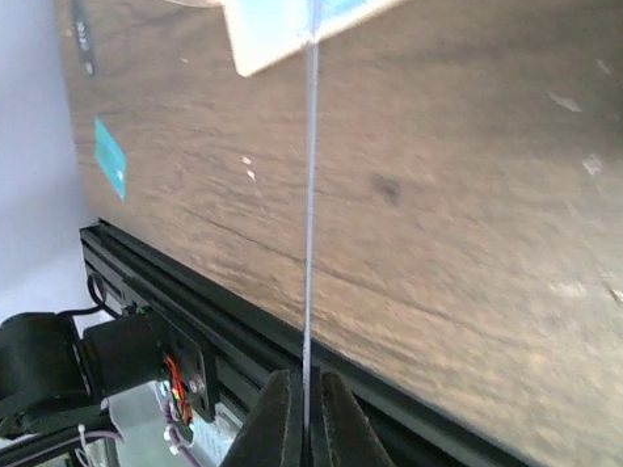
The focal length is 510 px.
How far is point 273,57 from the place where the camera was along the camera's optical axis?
0.241m

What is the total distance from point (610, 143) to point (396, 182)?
8.1 cm

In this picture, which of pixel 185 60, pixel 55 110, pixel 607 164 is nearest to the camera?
pixel 607 164

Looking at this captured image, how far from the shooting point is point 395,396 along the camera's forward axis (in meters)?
0.235

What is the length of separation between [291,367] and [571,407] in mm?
171

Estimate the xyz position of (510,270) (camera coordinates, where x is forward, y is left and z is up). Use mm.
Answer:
(171, -66, -12)

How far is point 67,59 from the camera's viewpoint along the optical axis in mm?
569

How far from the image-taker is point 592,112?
13.9 centimetres

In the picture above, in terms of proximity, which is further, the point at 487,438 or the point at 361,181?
the point at 361,181

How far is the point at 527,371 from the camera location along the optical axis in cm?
17.4

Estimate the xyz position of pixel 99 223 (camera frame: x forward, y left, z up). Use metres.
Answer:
(0.708, 0.298, 0.014)

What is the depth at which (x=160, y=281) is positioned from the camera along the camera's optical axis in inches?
18.63

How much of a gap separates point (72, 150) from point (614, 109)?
2.210 ft

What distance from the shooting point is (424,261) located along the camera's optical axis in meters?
0.201

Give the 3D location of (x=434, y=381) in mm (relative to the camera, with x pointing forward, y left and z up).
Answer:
(210, -50, -60)

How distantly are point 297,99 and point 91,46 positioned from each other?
0.342 meters

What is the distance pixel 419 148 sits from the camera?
0.624 feet

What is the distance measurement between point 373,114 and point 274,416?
0.153 m

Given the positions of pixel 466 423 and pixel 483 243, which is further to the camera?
pixel 466 423

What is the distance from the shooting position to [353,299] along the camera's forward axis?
0.793 feet

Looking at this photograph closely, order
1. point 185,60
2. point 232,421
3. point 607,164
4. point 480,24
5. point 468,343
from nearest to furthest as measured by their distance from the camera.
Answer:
1. point 607,164
2. point 480,24
3. point 468,343
4. point 185,60
5. point 232,421

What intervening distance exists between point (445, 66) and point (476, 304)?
0.084 metres

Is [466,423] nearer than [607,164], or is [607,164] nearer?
[607,164]
